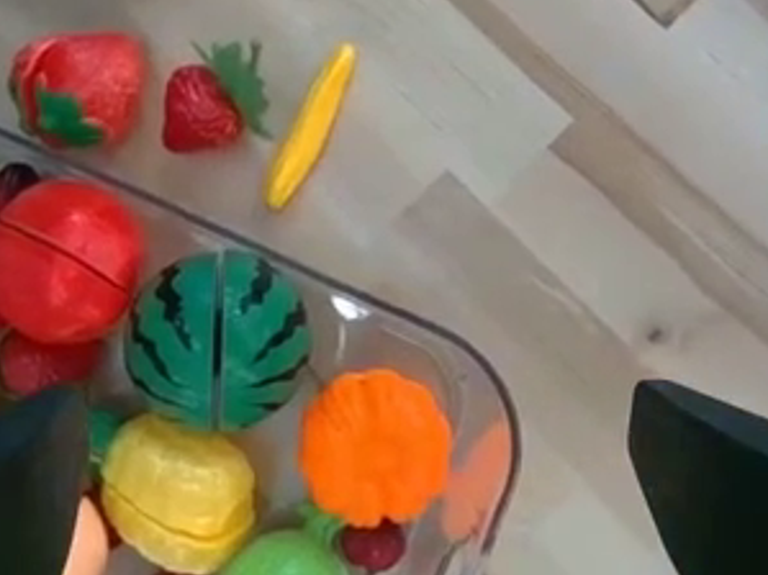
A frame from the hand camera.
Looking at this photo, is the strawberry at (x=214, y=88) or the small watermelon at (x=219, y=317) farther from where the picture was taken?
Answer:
strawberry
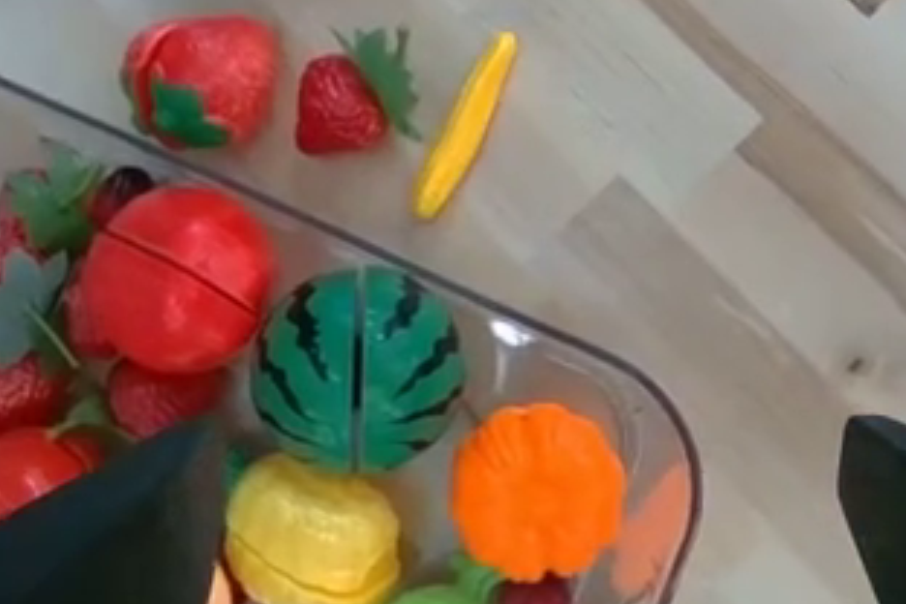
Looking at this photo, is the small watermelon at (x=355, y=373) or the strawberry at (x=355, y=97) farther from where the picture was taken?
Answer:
strawberry
